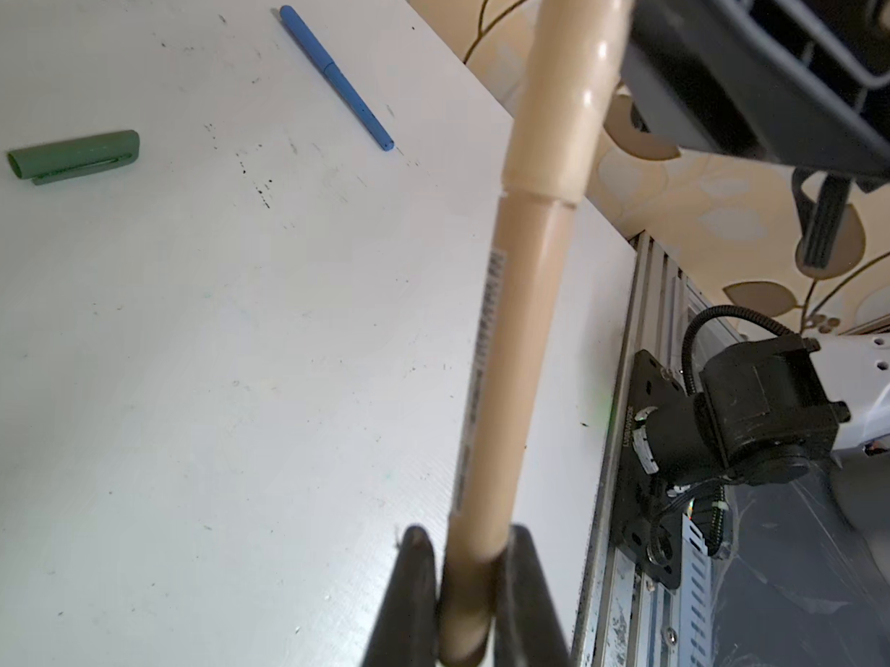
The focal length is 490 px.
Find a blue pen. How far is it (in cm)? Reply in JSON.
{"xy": [332, 74], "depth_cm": 40.0}
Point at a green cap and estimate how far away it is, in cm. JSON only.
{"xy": [74, 153], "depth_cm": 24.6}
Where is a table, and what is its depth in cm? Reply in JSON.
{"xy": [74, 407], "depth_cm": 20.8}
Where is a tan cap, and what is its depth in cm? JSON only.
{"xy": [573, 70], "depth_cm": 6.5}
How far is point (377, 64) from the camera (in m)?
0.457
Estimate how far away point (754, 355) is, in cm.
35.0
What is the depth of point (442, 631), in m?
0.079
